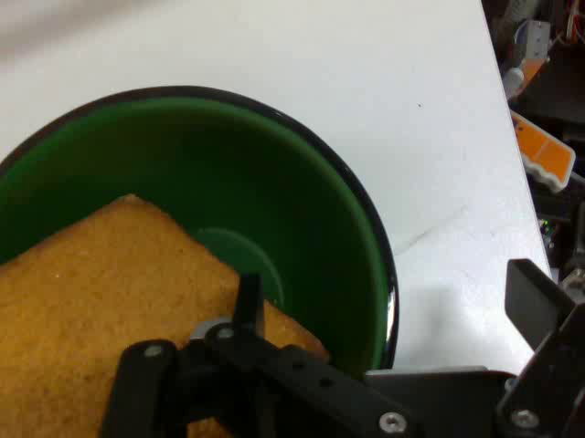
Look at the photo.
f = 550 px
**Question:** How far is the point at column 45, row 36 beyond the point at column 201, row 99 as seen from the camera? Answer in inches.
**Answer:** 2.6 inches

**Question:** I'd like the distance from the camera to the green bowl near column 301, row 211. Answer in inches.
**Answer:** 9.1 inches

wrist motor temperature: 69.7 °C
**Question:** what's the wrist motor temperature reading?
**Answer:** 69.7 °C

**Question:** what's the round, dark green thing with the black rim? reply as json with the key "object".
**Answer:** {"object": "bowl"}

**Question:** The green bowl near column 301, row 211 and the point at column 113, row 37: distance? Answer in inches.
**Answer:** 5.2 inches

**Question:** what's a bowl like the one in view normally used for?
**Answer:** holding or serving food

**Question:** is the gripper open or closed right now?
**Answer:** the gripper is open, with its fingers spread apart.

